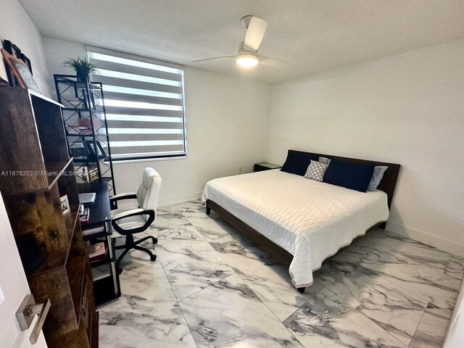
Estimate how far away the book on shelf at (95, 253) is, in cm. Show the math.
Opposite edges: (88, 254), (106, 251)
Physical size ≈ 14.8 cm
Apparent size = sqrt((106 - 88)^2 + (254 - 251)^2) = 18 px
Focal length ≈ 190 px
Depth = focal length * physical size / apparent size = 190 * 14.8 / 18 = 156.2 cm
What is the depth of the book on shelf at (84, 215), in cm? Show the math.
Opposite edges: (84, 209), (84, 222)
Physical size ≈ 10.3 cm
Apparent size = 222 - 209 = 13 px
Depth = focal length * physical size / apparent size = 190 * 10.3 / 13 = 150.5 cm
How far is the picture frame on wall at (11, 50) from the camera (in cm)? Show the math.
Opposite edges: (2, 40), (22, 57)
Physical size ≈ 18.1 cm
Apparent size = sqrt((22 - 2)^2 + (57 - 40)^2) = 26 px
Depth = focal length * physical size / apparent size = 190 * 18.1 / 26 = 132.3 cm
